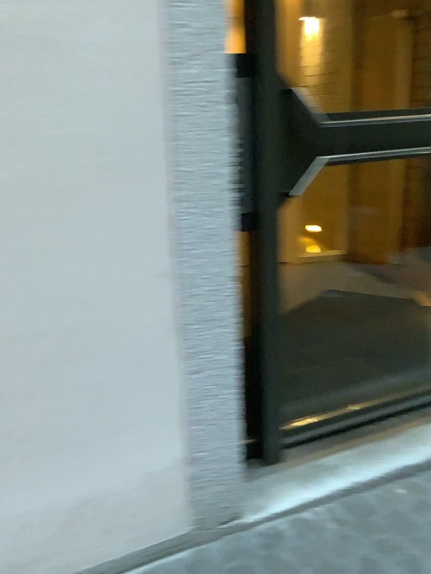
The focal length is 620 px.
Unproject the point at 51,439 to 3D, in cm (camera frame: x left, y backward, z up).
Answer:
(39, -147, -36)

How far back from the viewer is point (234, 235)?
1.57 metres

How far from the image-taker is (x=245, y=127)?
155 centimetres

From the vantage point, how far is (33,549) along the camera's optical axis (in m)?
1.52

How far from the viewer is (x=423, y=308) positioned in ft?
12.2

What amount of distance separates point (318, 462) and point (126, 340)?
924 mm

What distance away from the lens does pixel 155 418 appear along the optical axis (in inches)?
62.5

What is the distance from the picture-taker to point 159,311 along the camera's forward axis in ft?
4.98

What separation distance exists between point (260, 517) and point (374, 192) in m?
3.05

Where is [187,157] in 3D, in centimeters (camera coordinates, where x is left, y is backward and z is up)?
(6, -146, 30)

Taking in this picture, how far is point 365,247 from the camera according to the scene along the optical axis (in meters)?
4.74

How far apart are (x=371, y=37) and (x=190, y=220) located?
145 inches

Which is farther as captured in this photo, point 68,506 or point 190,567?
point 190,567

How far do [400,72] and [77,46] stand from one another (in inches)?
132

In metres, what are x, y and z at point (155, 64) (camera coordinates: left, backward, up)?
(0.13, -1.37, 0.49)

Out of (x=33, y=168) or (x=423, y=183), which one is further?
(x=423, y=183)

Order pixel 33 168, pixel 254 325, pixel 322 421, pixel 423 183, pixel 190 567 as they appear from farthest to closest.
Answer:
pixel 423 183, pixel 322 421, pixel 254 325, pixel 190 567, pixel 33 168

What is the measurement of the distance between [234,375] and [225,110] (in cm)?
68

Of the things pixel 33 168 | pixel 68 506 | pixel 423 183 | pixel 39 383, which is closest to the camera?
pixel 33 168

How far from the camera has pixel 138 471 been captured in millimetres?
1599

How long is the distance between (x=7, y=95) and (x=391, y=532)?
155cm

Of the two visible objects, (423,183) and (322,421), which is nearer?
(322,421)

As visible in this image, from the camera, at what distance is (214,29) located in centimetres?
141
